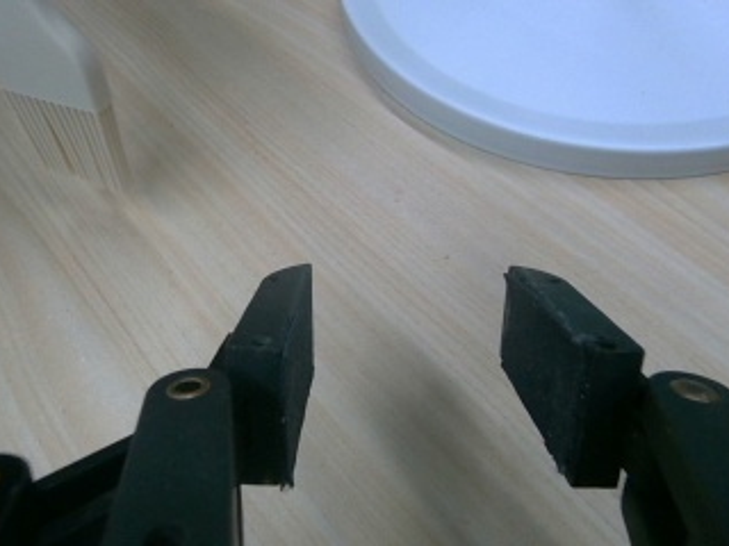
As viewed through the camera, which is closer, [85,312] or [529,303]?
[529,303]

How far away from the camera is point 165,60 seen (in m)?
0.200

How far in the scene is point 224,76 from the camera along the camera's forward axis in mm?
192

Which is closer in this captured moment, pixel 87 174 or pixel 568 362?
pixel 568 362

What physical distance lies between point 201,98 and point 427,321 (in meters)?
0.123

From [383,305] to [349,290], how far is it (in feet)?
0.038

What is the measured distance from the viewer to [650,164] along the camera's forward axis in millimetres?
147

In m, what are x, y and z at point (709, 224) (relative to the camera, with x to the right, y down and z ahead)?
(0.101, -0.014, 0.144)

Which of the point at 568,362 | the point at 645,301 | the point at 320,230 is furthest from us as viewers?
the point at 320,230

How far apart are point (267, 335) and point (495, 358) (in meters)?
0.078

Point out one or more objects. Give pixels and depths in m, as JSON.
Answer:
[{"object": "bristles", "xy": [55, 103], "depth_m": 0.144}]

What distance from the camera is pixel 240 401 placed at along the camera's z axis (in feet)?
0.237

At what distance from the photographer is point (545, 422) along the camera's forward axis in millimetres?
83

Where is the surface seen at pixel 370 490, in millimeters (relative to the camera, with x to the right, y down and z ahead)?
(1, 54, 123)

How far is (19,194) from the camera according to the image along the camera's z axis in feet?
0.582

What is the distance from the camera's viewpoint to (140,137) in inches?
7.21

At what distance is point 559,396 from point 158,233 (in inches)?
5.30

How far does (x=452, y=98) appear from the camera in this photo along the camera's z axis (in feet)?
0.523
